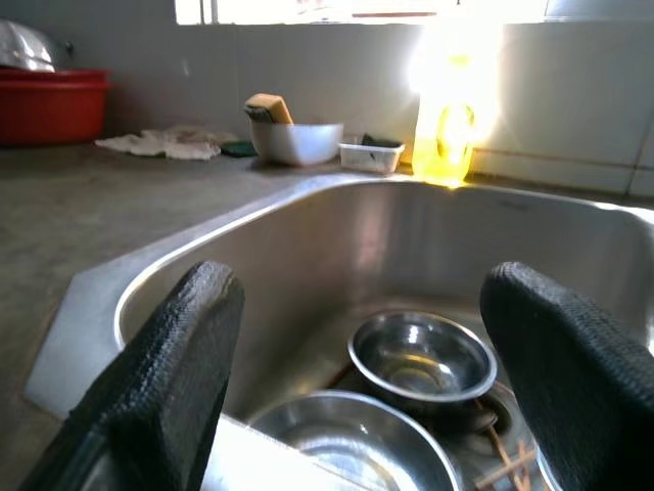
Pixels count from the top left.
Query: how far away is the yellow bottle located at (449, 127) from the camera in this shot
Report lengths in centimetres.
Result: ~50.7 centimetres
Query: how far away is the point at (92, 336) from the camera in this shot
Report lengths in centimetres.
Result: ~18.7 centimetres
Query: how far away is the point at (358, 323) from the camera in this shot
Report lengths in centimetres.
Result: ~52.7 centimetres
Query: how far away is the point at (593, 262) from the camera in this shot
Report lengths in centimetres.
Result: ~48.2 centimetres
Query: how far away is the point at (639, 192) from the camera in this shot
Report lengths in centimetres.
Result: ~50.4 centimetres
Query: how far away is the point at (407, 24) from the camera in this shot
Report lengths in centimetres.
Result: ~55.8 centimetres
